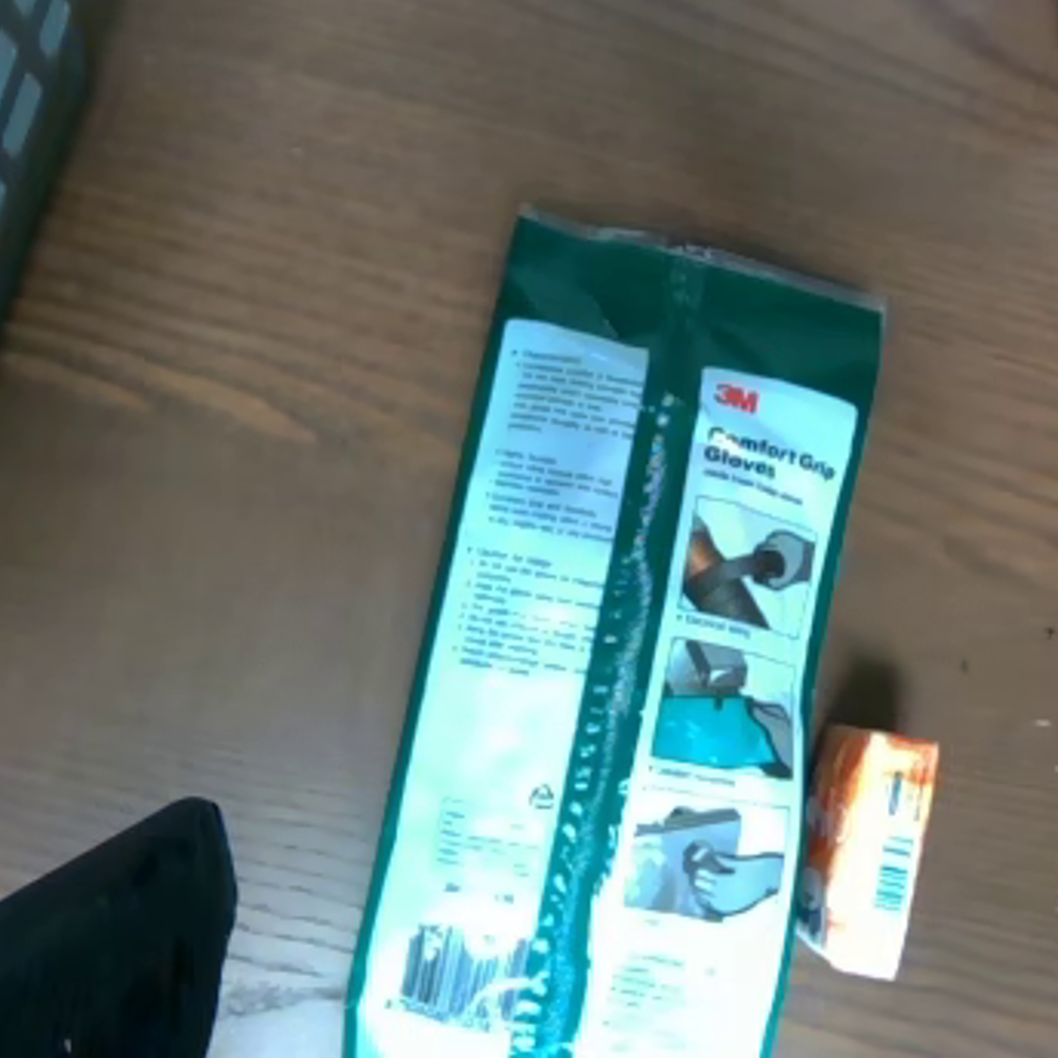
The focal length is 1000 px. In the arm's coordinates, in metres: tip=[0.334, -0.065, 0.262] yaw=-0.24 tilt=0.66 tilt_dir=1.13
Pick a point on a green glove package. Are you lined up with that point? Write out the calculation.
Green glove package: at (598, 795)
Going straight down, the gripper lands at: (529, 744)
Offset right in the picture ≈ 0.022 m
Offset up in the picture ≈ -0.016 m
Picture right, in the arm's axes = (cos(yaw), sin(yaw)) = (cos(-0.24), sin(-0.24)) = (0.971, -0.238)
Picture up, in the arm's axes = (-sin(yaw), cos(yaw)) = (0.238, 0.971)
Move = offset right × picture right + offset up × picture up = 0.022 × (0.971, -0.238) + (-0.016) × (0.238, 0.971) = (0.018, -0.021) m
Target = tip + move = (0.334, -0.065) + (0.018, -0.021) = (0.352, -0.086) m
Length of the move = √(0.018² + (-0.021)²) = 0.028 m
Lined up (within 0.02 m)? 0.028 ≥ 0.02, so no
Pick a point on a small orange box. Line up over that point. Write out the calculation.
Small orange box: at (871, 795)
Going straight down, the gripper lands at: (529, 744)
Offset right in the picture ≈ 0.110 m
Offset up in the picture ≈ -0.016 m
Picture right, in the arm's axes = (cos(yaw), sin(yaw)) = (cos(-0.24), sin(-0.24)) = (0.971, -0.238)
Picture up, in the arm's axes = (-sin(yaw), cos(yaw)) = (0.238, 0.971)
Move = offset right × picture right + offset up × picture up = 0.110 × (0.971, -0.238) + (-0.016) × (0.238, 0.971) = (0.103, -0.042) m
Target = tip + move = (0.334, -0.065) + (0.103, -0.042) = (0.437, -0.107) m
Length of the move = √(0.103² + (-0.042)²) = 0.111 m
Already lined up (within 0.02 m)? 0.111 ≥ 0.02, so no
